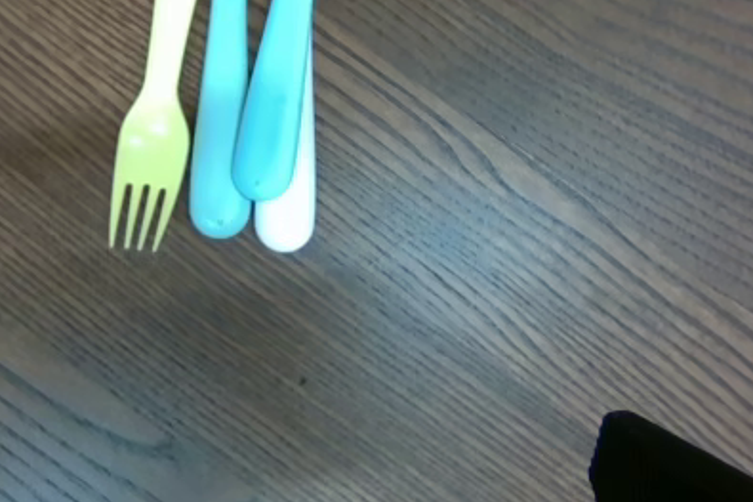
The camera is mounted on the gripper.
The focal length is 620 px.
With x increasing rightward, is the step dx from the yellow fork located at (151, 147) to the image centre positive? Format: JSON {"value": "yes"}
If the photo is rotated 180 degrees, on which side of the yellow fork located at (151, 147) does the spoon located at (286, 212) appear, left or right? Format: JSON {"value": "left"}
